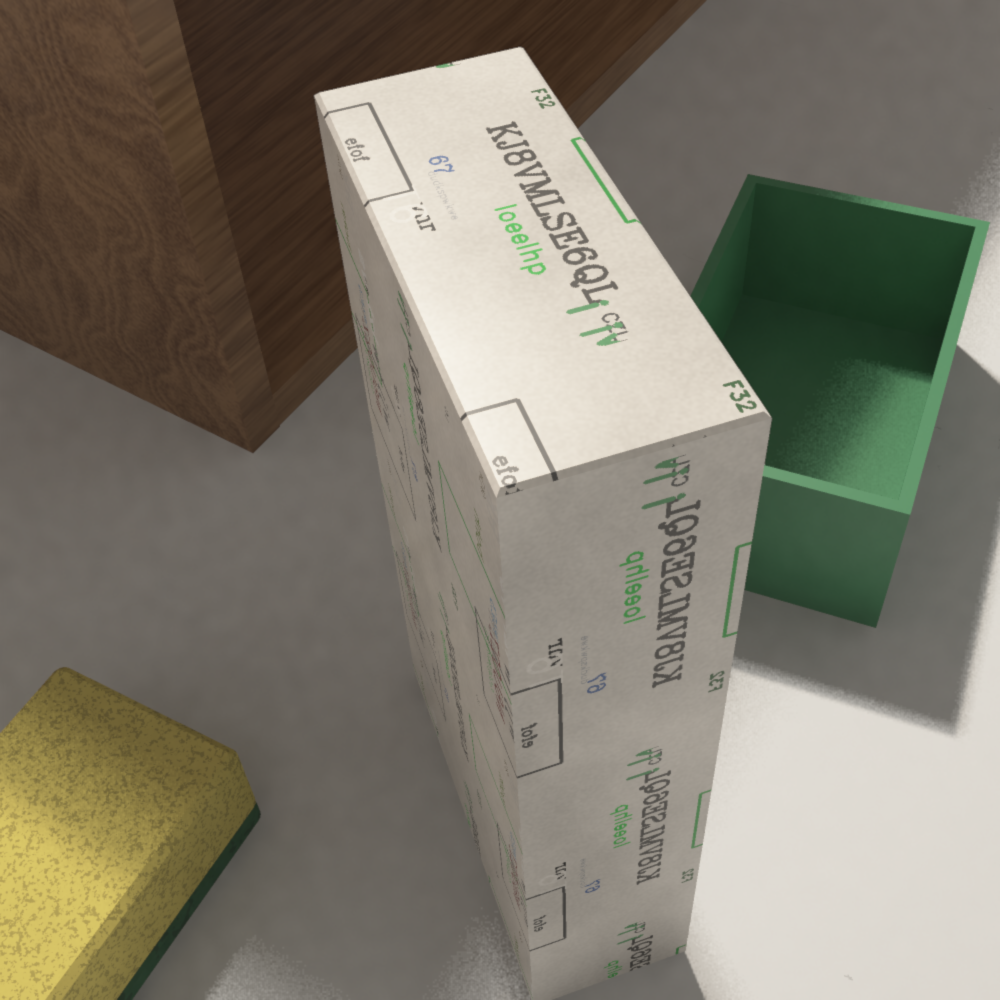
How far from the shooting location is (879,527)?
1.080ft

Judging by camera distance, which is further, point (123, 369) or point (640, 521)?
point (123, 369)

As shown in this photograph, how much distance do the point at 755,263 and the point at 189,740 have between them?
24.2 cm

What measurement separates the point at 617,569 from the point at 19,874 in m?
0.179

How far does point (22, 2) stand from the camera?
1.046 ft

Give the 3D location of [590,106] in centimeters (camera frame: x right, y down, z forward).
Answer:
(3.6, -15.6, 51.9)

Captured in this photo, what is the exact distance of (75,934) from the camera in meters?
0.280

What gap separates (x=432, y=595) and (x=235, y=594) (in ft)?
0.433

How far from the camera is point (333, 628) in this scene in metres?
0.367

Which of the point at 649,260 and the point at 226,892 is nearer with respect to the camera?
the point at 649,260

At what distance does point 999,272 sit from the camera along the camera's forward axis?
451mm

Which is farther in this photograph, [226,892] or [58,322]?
[58,322]

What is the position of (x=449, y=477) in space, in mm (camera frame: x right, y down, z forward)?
(-7, -3, 194)

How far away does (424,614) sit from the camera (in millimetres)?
286

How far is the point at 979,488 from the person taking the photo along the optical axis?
389 millimetres

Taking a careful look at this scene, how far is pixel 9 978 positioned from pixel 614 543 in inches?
7.07

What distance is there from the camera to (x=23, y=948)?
0.913ft
